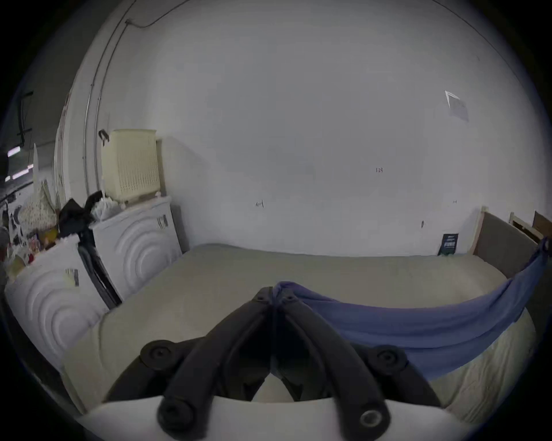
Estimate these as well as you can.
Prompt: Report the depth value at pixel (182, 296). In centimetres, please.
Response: 54.8 cm

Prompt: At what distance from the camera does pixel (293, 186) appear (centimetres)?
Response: 83.9 cm

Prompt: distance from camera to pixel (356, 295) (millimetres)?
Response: 541 mm

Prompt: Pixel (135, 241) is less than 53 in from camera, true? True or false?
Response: True

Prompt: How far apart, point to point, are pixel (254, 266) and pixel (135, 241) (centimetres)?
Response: 66.9 cm

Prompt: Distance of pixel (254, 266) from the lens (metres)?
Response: 0.793 m

